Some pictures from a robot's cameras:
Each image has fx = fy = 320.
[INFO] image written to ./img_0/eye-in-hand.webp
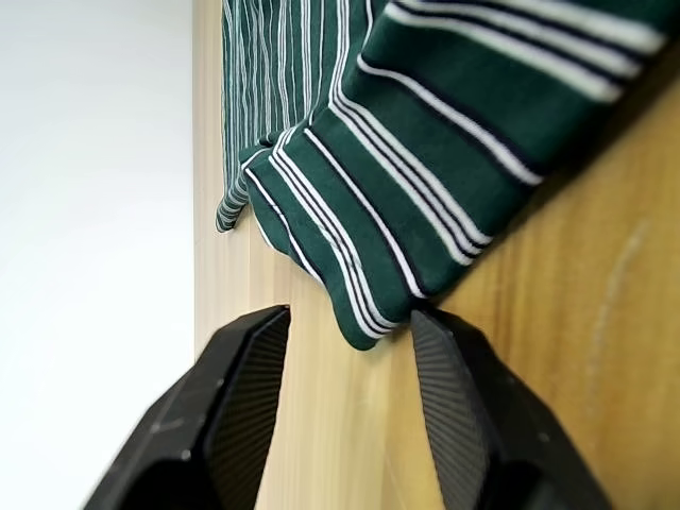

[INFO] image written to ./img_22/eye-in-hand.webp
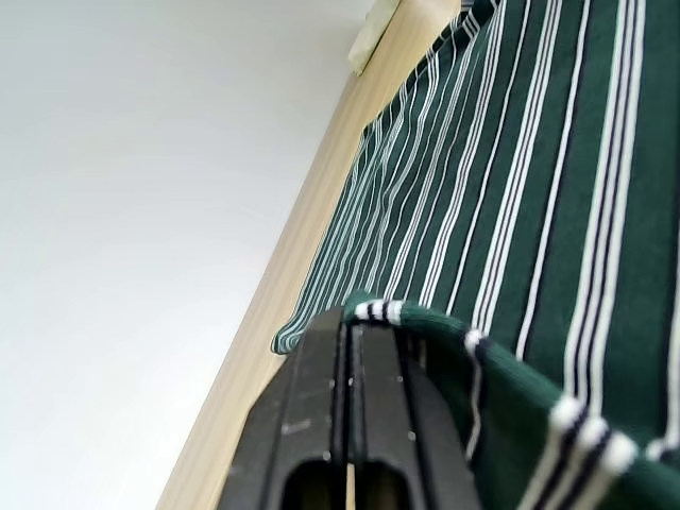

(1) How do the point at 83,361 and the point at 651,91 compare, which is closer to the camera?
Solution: The point at 651,91.
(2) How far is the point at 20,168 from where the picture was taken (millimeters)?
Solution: Around 490 mm.
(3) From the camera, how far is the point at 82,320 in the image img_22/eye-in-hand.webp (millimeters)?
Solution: Around 513 mm.
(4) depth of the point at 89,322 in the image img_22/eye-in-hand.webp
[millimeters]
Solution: Around 517 mm.
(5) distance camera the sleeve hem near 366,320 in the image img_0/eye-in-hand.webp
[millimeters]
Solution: Around 114 mm.
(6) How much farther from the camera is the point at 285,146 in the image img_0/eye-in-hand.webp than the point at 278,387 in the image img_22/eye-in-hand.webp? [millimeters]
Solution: 99 mm.
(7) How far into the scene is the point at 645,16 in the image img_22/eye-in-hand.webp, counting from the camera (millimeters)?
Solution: Around 113 mm.
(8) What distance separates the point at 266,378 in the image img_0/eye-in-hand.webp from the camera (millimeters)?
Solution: Around 78 mm.
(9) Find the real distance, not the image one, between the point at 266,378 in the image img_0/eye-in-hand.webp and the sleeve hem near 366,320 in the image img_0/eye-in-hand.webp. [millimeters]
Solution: Around 45 mm.
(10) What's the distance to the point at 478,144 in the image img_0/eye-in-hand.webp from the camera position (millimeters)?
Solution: Around 78 mm.
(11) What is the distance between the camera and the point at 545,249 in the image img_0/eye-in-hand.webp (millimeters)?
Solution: Around 73 mm.
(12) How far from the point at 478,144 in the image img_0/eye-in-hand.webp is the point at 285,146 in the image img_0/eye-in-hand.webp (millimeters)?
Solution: Around 106 mm.
